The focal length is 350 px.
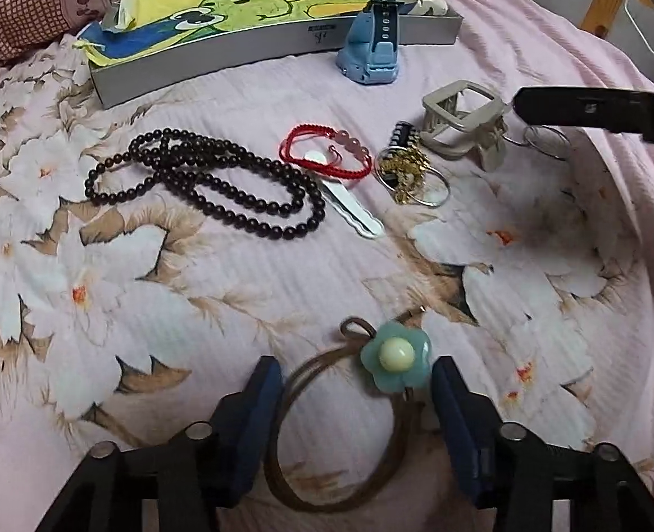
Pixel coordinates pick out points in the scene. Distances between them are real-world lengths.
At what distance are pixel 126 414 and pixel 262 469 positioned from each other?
0.174 ft

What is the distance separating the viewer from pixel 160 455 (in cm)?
6.6

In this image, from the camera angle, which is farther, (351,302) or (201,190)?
(201,190)

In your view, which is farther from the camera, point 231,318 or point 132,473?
point 231,318

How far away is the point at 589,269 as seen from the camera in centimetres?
15.2

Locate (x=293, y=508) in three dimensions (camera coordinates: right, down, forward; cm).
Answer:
(-1.3, 7.9, 9.3)

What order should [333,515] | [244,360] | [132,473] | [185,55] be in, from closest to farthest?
[132,473]
[333,515]
[244,360]
[185,55]

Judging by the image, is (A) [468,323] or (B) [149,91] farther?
(B) [149,91]

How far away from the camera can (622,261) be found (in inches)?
5.95

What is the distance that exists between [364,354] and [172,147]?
0.146 metres

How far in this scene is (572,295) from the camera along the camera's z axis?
0.467 feet

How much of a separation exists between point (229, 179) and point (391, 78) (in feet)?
0.488

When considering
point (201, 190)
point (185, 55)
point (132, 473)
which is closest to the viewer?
point (132, 473)

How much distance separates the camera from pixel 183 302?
12.6 cm

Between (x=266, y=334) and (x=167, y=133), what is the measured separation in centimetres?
13.7

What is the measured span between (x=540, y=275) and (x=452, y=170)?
0.078 m

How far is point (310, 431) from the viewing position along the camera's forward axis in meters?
0.106

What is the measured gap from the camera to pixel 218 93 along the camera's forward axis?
0.205 metres

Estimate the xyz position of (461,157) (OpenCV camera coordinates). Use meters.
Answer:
(0.080, -0.067, 0.191)

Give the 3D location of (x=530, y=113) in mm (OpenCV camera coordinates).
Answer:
(89, -69, 124)

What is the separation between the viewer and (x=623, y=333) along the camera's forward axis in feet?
0.423

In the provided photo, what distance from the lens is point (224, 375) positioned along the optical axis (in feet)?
0.374

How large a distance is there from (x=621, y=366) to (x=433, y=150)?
6.39 inches
